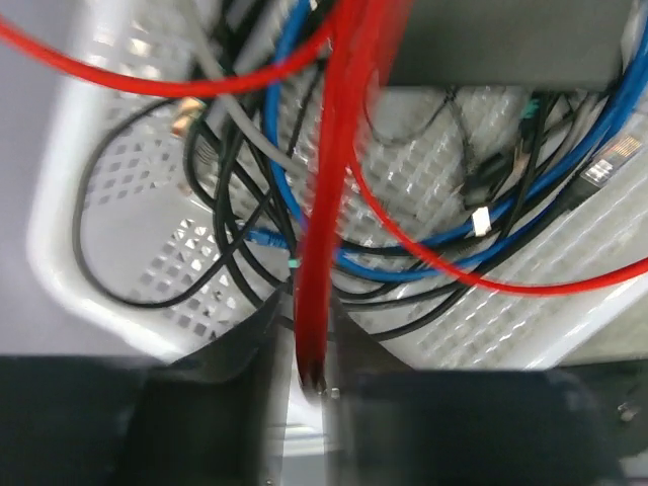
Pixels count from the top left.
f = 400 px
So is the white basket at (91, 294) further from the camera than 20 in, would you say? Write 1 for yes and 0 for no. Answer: 0
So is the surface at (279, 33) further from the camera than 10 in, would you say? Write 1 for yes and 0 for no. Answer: 0
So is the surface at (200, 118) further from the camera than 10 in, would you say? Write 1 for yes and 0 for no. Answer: 0
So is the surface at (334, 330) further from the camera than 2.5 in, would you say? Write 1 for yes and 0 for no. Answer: 1
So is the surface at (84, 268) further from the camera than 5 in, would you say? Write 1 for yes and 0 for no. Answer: 1
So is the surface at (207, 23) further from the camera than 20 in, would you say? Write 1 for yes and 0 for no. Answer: 0
